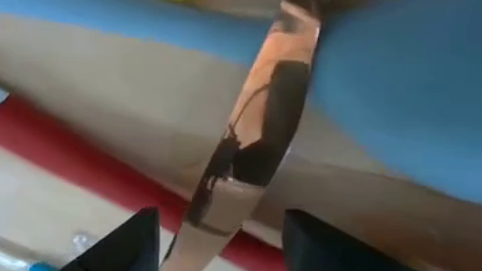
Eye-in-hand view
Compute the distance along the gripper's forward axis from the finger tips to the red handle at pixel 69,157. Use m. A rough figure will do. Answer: approximately 0.05 meters
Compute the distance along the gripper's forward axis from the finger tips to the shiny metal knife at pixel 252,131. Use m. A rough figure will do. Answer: approximately 0.01 meters
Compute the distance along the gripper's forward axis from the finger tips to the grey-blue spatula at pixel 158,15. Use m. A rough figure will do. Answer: approximately 0.04 meters
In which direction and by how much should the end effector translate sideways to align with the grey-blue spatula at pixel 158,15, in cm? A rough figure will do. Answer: left: 2 centimeters
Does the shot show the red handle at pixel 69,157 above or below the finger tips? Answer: above
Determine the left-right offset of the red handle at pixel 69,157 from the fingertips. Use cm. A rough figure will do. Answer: left: 6 centimeters
